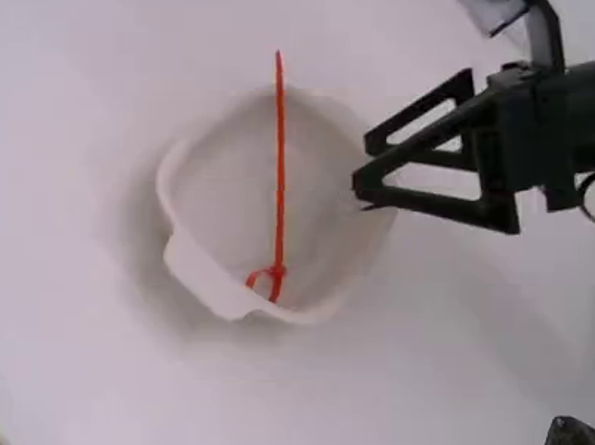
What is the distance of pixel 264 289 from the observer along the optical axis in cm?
38.1

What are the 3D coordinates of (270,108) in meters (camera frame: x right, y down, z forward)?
(-0.022, -0.087, 0.448)

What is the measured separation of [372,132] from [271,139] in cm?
10.6

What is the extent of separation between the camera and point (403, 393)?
404mm

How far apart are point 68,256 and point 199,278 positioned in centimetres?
7.8

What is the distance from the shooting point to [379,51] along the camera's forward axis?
2.129 ft

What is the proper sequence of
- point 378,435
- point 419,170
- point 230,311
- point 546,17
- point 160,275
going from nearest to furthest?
point 546,17
point 230,311
point 160,275
point 378,435
point 419,170

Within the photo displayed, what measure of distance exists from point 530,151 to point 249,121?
23.0 cm

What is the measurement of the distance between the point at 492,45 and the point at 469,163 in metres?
0.53

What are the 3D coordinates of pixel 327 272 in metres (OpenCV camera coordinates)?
(0.021, 0.036, 0.414)

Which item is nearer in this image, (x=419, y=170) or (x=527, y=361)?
(x=527, y=361)

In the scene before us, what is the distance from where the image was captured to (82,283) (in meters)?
0.32

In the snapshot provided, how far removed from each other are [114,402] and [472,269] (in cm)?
34.7

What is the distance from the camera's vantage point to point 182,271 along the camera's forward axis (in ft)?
1.01

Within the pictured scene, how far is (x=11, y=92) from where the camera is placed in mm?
358

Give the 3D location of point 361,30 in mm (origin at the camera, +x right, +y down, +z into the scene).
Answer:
(70, -212, 651)

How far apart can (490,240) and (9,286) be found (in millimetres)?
434

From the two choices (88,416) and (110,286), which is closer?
(88,416)

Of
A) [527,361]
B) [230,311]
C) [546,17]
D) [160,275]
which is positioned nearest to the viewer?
[546,17]

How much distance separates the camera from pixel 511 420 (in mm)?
450

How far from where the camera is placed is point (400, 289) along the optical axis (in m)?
0.46

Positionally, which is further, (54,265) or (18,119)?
(18,119)

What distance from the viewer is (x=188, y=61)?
0.47 metres
